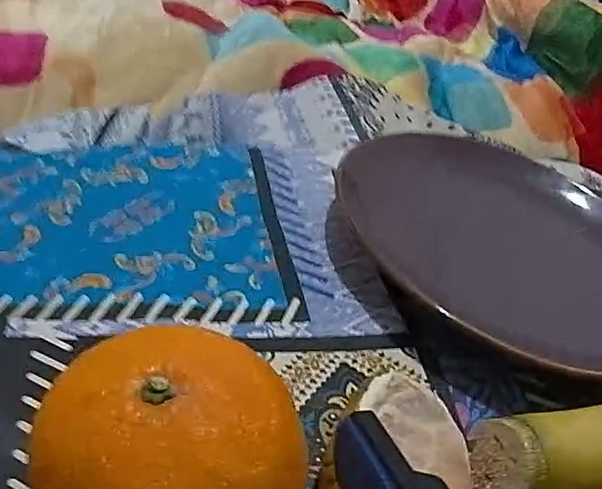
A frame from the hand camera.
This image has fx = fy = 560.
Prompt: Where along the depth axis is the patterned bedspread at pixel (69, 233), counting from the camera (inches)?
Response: Estimated at 8.7 inches.

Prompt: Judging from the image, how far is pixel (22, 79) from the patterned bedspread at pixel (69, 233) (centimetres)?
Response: I get 29.6 centimetres.

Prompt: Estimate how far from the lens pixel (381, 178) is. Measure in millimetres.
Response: Maybe 285 millimetres.

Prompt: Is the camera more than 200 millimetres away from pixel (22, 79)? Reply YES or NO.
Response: YES

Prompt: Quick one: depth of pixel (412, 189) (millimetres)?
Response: Pixel (412, 189) sits about 290 millimetres away.

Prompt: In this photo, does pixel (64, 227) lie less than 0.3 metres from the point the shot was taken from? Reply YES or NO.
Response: YES

